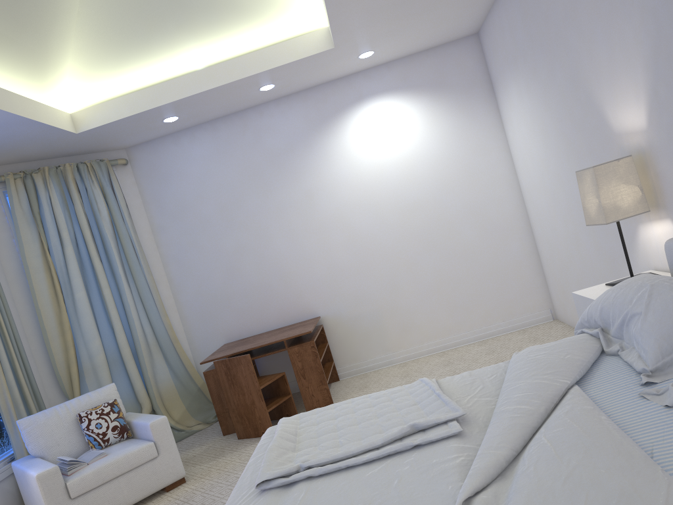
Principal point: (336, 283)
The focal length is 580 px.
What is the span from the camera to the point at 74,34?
12.7 ft

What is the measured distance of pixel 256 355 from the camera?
4.51m

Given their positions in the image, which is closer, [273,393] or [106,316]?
[273,393]

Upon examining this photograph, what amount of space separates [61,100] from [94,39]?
0.62m

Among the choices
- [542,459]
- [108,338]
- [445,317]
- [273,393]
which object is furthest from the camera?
[445,317]

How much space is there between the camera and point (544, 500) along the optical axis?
1.20 meters

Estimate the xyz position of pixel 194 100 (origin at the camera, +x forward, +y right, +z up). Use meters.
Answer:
(4.36, -1.06, 1.37)

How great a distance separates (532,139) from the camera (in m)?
4.23

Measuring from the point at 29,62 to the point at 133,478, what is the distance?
2694 millimetres

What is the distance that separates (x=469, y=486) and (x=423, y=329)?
376 centimetres

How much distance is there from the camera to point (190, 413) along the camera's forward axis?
503 centimetres

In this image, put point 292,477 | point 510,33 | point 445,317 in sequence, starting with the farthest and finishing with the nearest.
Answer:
point 445,317, point 510,33, point 292,477

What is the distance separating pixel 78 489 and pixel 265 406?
130cm

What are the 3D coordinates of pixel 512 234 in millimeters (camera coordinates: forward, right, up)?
(4972, 1502, 422)

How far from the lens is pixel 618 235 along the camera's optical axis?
10.6 ft

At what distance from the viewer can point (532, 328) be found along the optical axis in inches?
195

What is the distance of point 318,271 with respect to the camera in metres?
5.11

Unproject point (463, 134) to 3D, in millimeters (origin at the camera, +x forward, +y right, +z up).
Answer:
(4919, 1075, 1261)

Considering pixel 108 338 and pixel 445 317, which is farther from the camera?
pixel 445 317

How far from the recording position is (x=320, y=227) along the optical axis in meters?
5.07

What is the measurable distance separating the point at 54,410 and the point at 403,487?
296cm

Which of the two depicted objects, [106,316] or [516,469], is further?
[106,316]

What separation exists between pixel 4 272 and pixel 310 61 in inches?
110
